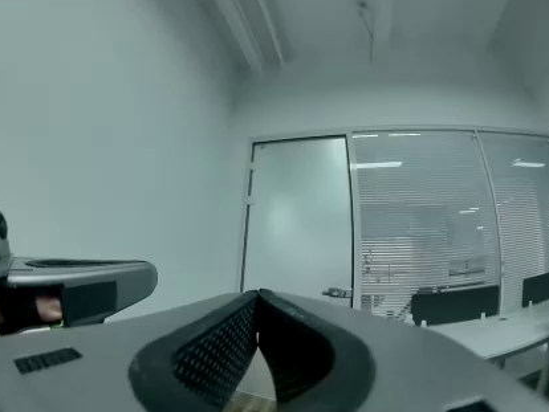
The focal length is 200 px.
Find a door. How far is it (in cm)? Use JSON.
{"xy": [293, 221], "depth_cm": 165.7}
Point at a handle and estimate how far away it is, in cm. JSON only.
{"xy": [336, 292], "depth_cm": 139.8}
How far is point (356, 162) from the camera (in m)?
1.609
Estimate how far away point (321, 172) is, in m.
1.699
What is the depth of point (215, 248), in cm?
175.5
